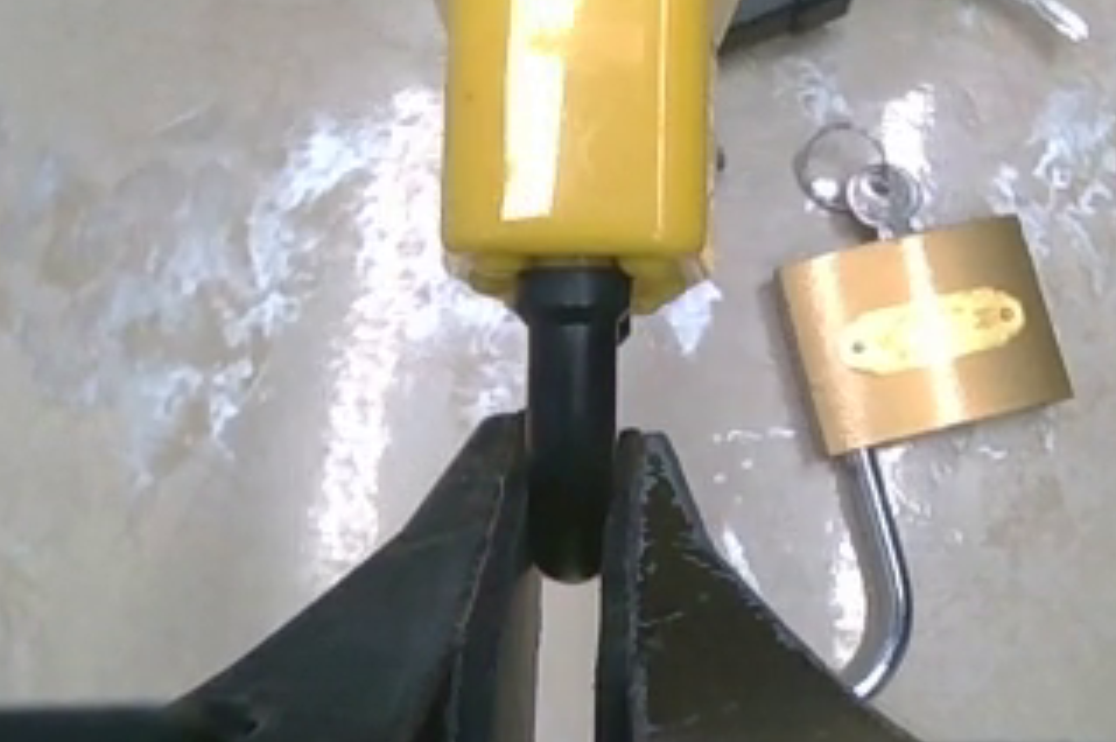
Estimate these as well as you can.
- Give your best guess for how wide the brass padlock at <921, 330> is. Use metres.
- Approximately 0.065 metres
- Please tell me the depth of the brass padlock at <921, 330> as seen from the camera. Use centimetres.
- Approximately 34.2 centimetres
